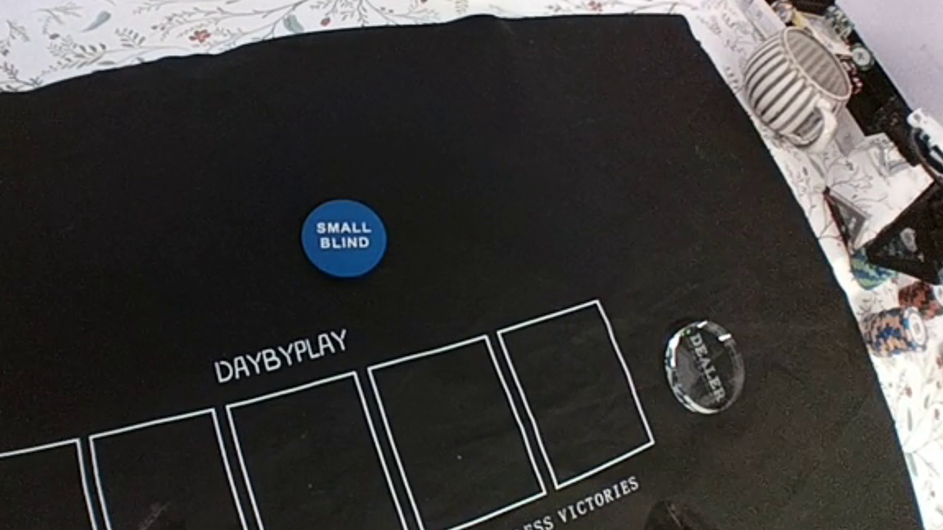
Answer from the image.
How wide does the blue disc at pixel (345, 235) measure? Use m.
0.048 m
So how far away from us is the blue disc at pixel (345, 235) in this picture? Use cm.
31.9 cm
